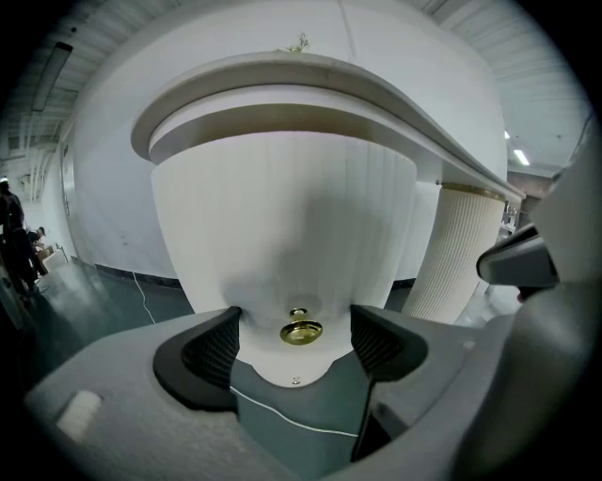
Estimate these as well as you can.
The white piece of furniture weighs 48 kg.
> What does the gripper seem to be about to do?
It seems to be reaching for the gold-coloured handle on the white furniture, perhaps to pull it open.
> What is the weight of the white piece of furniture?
48 kg
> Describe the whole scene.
A gripper with black ribbed fingers is close to a curved white piece of furniture with gold-coloured metal hardware and a fluted column on the right. The floor is dark and greenish, with a pale cable running across it, and the wall behind is white. Dark figures are visible at the far left, and there are lights on the ceiling.
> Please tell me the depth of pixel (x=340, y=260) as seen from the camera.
roughly 77 mm
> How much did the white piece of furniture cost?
Can't tell from the photo.
